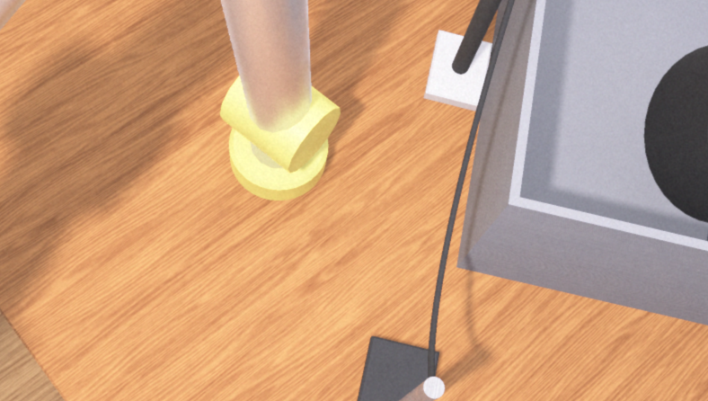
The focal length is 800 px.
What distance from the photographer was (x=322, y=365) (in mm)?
711

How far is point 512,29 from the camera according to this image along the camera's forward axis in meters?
0.751

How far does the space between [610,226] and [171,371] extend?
38.5 centimetres

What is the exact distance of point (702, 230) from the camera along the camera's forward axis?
79.7 cm

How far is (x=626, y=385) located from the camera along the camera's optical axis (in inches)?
28.95

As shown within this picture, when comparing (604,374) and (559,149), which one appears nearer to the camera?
(604,374)

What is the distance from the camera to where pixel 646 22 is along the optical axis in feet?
2.893

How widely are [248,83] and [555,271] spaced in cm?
32.4

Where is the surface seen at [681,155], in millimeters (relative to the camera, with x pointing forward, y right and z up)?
(655, 269, 37)

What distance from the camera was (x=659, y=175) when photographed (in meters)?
0.702

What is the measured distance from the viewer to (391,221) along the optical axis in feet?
2.516

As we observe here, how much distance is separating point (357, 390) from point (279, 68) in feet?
1.014

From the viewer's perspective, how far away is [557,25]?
866 millimetres

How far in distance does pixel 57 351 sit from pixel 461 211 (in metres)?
0.387

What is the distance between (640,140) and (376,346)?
1.170 ft

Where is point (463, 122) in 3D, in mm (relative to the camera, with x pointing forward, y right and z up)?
(814, 111, 79)

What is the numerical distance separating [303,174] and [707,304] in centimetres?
38.1

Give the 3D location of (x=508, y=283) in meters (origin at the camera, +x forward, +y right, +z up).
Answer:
(0.758, 0.146, -0.079)

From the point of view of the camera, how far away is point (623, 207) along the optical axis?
2.614 ft
